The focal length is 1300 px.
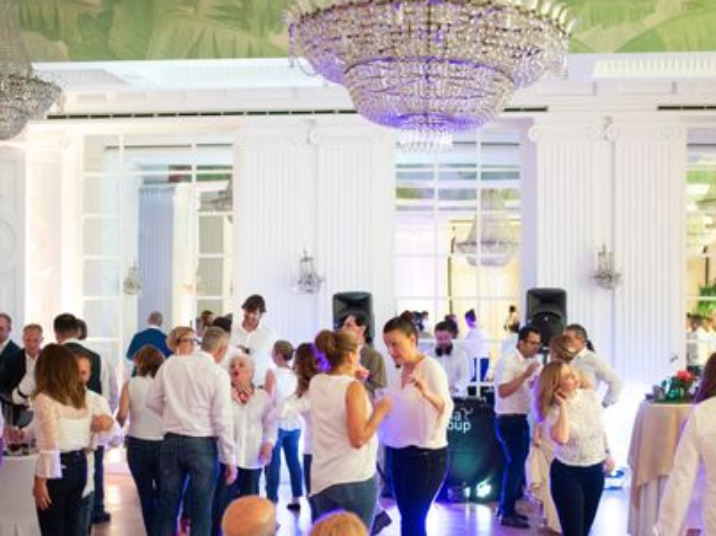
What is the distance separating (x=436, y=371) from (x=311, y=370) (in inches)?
27.8

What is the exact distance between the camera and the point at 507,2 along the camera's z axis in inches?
229

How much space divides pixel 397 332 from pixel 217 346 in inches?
76.1

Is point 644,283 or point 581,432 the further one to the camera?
point 644,283

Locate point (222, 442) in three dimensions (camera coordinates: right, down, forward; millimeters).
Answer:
(-829, 1074, 7957)

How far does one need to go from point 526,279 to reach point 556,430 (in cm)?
766

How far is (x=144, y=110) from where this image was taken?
49.3 feet

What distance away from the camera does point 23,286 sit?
590 inches

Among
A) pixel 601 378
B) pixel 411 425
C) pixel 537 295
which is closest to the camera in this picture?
pixel 411 425

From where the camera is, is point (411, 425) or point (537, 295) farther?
point (537, 295)

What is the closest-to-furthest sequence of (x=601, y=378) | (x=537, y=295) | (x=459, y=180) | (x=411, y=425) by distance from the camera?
(x=411, y=425)
(x=601, y=378)
(x=537, y=295)
(x=459, y=180)

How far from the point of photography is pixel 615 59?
436 inches

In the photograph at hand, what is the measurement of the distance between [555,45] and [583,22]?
14.9ft

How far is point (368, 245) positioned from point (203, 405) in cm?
681

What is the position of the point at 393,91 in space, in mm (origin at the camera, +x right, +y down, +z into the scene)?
(164, -816, 6054)

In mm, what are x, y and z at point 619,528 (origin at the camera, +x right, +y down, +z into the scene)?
(2102, 2094, 10449)

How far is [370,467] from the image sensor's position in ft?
21.4

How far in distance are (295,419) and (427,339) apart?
3.95 metres

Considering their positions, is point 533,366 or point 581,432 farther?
point 533,366

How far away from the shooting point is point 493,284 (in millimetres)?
23422

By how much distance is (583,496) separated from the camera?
717cm

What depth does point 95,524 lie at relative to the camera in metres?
10.4

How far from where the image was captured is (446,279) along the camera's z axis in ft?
53.9
